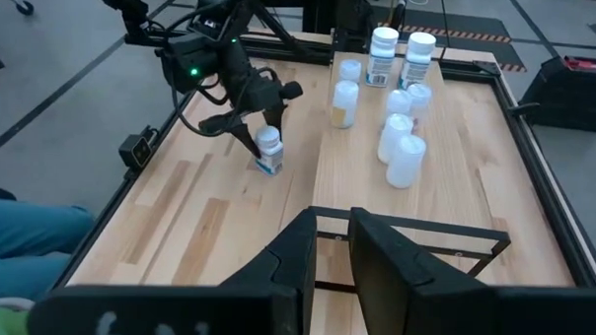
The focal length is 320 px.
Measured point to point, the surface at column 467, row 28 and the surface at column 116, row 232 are 3387 mm apart.
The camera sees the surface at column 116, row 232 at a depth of 501 mm.
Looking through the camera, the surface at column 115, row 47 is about 2515 mm away.
